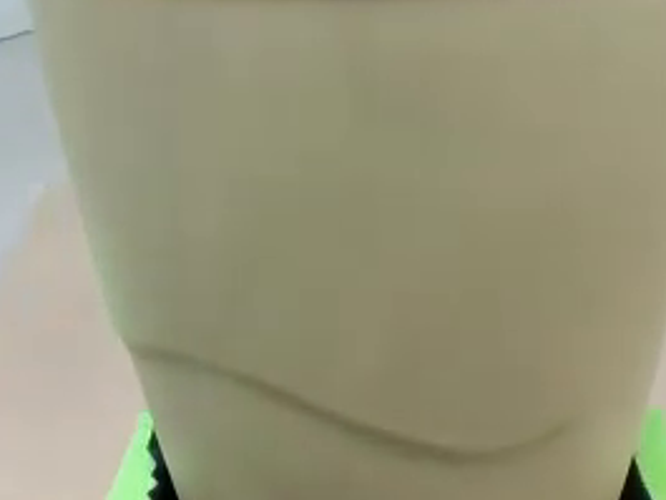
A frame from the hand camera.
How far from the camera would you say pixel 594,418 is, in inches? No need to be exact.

4 in.

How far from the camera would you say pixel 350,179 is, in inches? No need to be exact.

3 in.

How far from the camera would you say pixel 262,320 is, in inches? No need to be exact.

3 in.

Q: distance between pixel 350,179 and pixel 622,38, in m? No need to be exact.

0.02 m.

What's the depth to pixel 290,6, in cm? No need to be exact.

6 cm.

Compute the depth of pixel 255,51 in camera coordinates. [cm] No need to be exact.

6 cm.

